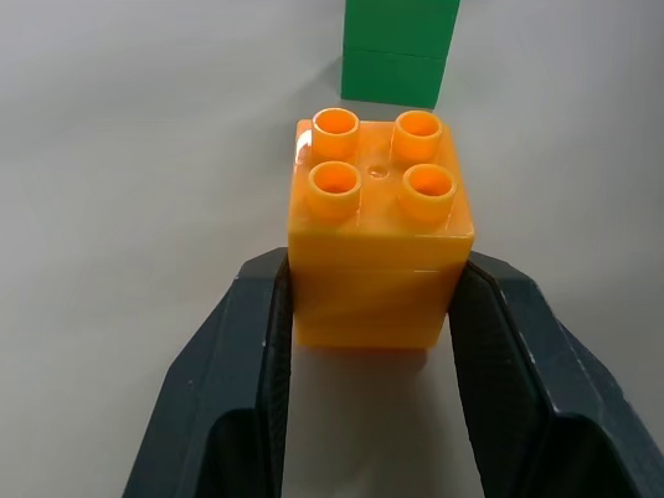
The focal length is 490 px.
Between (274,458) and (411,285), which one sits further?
(411,285)

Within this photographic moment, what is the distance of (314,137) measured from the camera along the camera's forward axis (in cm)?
9.5

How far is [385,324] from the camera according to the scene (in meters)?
0.10

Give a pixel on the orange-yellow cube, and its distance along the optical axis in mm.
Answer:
[377,240], 85 mm

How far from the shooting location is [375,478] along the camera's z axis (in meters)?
0.10

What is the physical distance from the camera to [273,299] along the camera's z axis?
0.08m

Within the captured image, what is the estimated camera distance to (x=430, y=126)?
0.10m

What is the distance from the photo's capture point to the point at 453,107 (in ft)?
0.58

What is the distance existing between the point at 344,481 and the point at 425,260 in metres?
0.05

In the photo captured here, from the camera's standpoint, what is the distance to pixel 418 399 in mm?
102

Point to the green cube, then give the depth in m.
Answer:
(401, 22), 0.152 m

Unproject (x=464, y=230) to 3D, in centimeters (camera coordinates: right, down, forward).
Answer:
(2.3, -0.3, 8.4)

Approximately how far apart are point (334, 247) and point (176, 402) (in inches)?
1.45

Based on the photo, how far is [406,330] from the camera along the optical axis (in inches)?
4.19

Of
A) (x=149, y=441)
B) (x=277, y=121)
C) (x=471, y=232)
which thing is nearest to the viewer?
(x=149, y=441)

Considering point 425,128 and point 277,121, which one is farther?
point 277,121

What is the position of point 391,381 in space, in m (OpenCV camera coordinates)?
(0.012, 0.028, 0.103)

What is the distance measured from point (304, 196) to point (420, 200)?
0.83 inches
